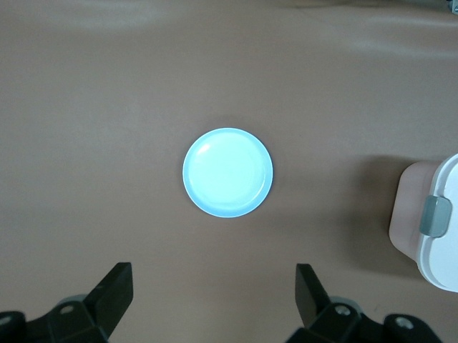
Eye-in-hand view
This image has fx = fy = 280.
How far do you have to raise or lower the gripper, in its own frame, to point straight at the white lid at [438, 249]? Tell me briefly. Move the gripper 8.4 centimeters down.
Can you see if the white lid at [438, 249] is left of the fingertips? No.
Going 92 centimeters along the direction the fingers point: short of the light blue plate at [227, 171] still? No.
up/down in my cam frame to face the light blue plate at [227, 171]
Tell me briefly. Up, as the camera sees it.
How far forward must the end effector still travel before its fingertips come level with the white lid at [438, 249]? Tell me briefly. Around 27.6 centimeters forward.
